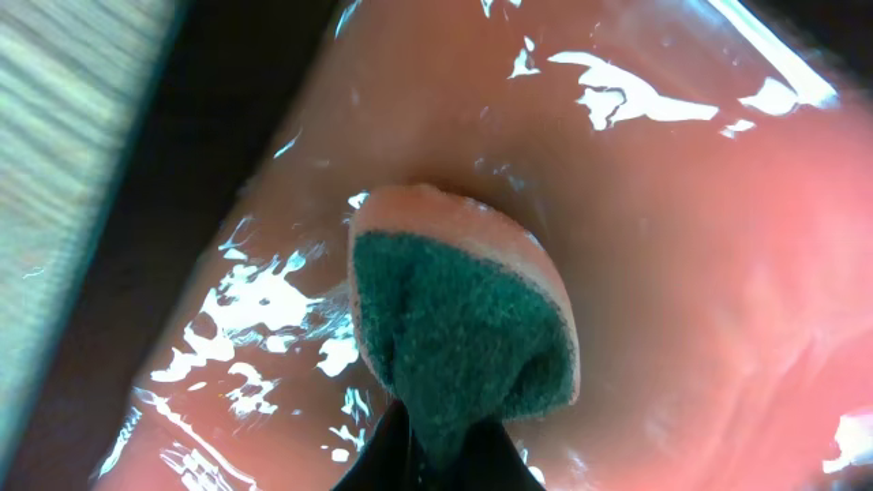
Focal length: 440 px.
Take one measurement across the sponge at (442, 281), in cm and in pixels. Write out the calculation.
Real size: about 5.2 cm
Endpoints: (393, 187), (514, 418)
Apparent size = sqrt((514 - 393)^2 + (418 - 187)^2) = 261 px
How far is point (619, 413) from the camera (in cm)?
11.7
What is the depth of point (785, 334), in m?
0.105
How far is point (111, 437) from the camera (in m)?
0.129
